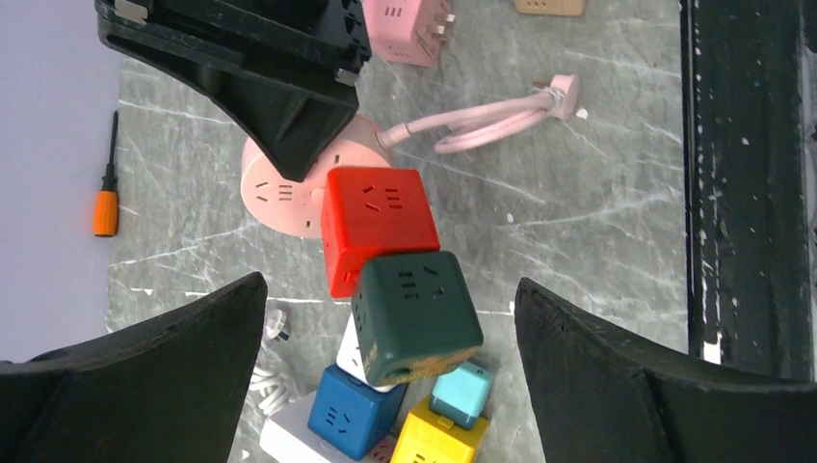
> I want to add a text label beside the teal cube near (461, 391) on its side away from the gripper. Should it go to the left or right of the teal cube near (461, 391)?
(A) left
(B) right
B
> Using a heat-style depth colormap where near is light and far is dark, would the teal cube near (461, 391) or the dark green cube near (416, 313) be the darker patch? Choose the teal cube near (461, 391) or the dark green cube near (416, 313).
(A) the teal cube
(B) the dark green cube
A
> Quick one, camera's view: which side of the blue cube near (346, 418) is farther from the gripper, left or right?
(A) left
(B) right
A
